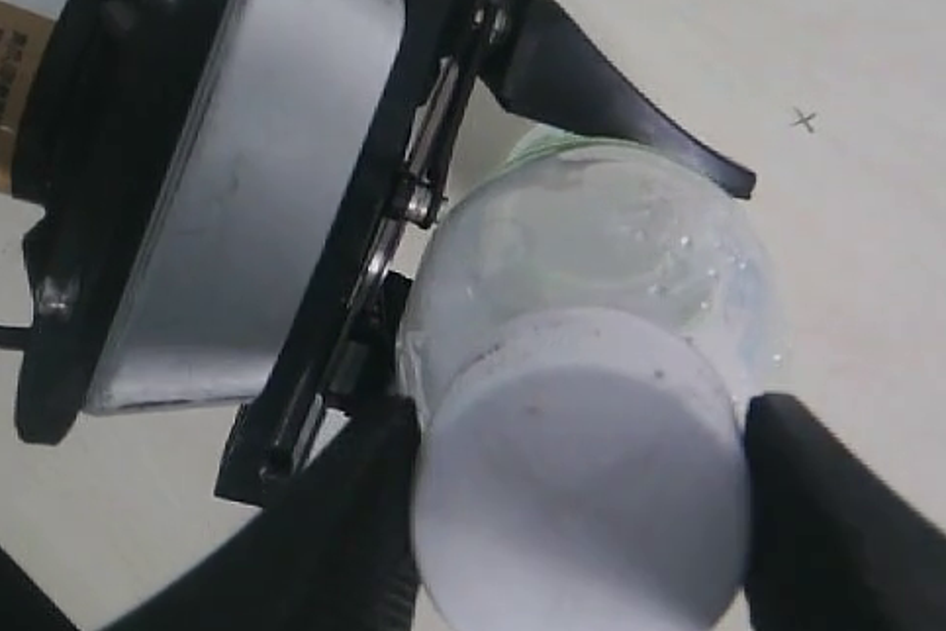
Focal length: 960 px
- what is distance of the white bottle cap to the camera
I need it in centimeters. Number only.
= 10.4
